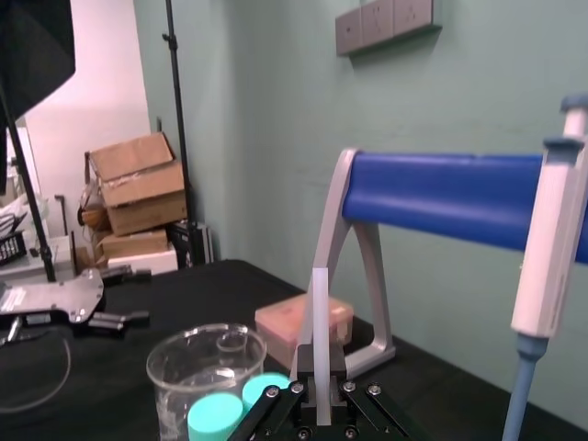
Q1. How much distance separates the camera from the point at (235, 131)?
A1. 1461 mm

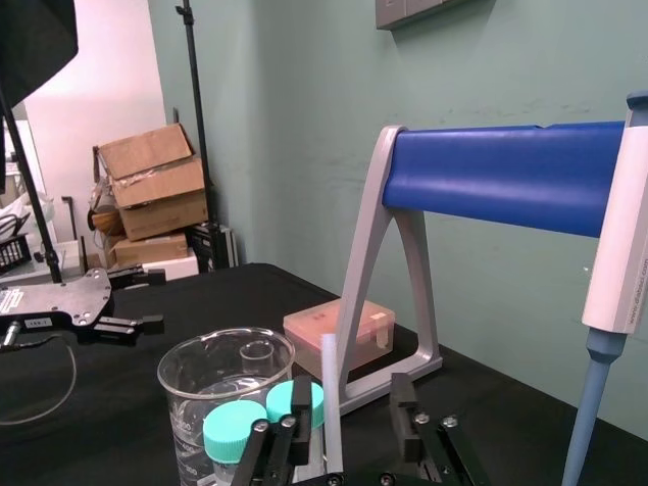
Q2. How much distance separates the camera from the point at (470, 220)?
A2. 766 mm

